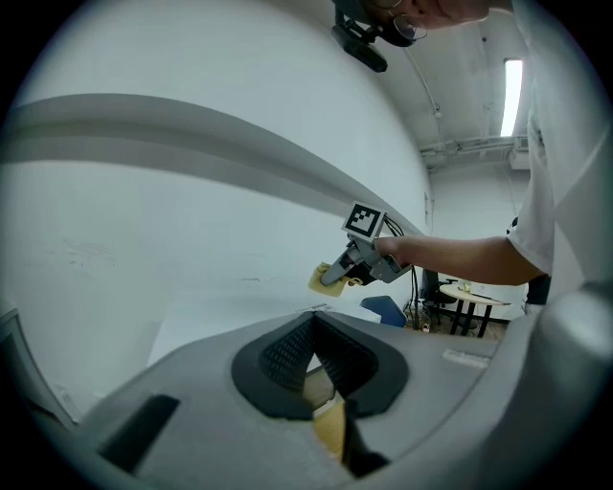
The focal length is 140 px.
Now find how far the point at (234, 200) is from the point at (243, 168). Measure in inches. 5.2 in
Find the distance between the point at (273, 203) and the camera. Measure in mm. 573 mm
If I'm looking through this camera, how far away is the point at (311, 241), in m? 0.703 m
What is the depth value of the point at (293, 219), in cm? 63.6 cm
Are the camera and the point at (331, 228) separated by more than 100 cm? no
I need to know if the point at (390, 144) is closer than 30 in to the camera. no
